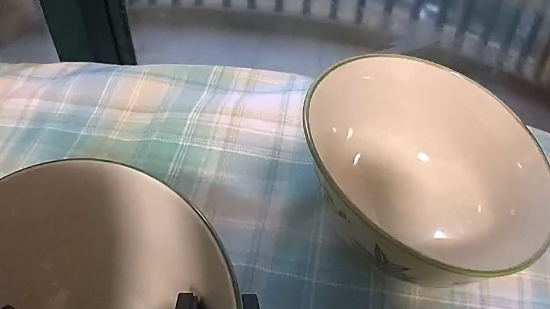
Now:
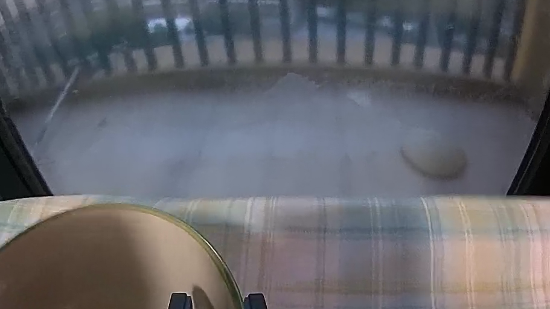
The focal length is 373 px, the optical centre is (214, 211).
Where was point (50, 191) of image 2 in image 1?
hidden
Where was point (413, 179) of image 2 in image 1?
hidden
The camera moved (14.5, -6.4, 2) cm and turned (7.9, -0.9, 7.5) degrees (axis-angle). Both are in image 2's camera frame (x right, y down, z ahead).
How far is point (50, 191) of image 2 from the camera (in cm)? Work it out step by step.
Match in image 1: hidden, so can't triangulate
Estimated depth: about 57.2 cm
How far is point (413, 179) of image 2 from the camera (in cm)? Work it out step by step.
Match in image 1: hidden, so can't triangulate
Estimated depth: about 41.9 cm
